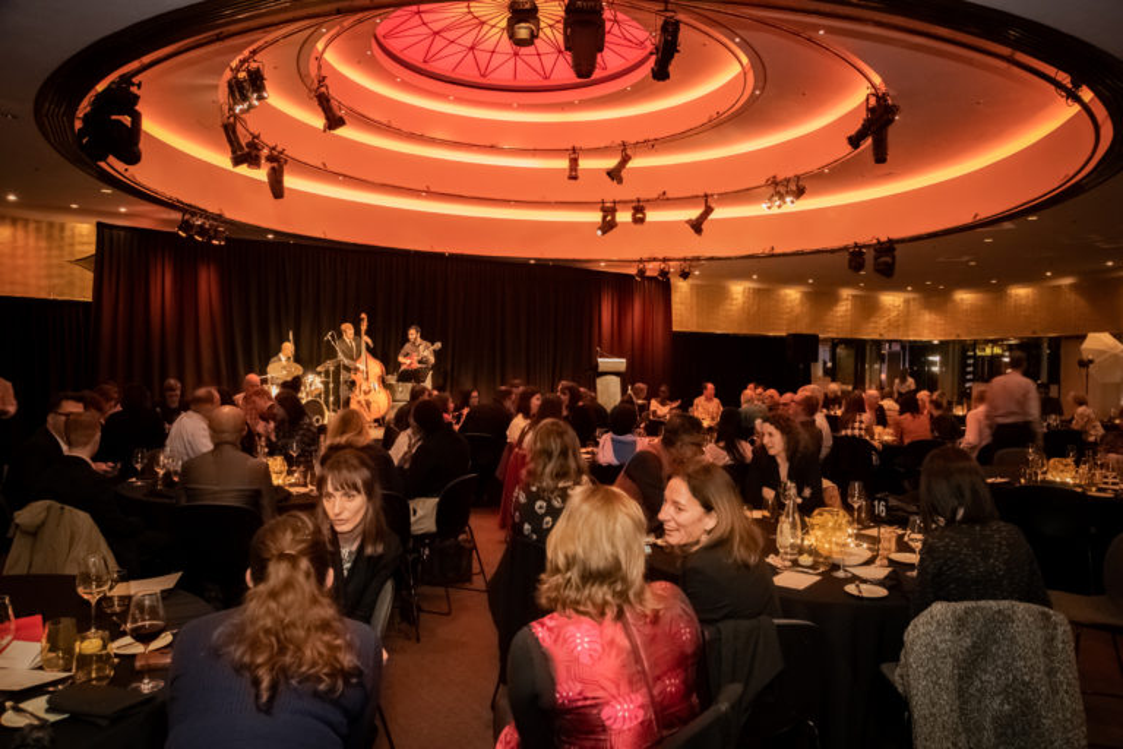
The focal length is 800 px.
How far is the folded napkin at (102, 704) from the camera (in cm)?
211.1
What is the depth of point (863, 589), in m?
3.410
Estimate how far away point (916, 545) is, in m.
3.992
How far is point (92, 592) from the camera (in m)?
2.625
